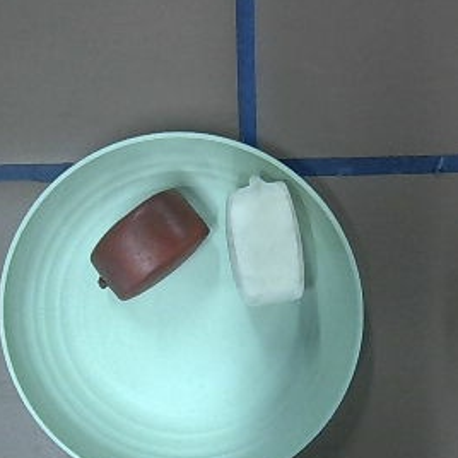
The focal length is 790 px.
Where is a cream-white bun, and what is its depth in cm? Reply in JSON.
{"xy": [265, 240], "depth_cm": 40.6}
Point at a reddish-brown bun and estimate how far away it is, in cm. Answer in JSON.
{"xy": [151, 245], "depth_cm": 41.0}
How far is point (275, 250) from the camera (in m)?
0.406
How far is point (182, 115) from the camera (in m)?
0.442
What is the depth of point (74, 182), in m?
0.424
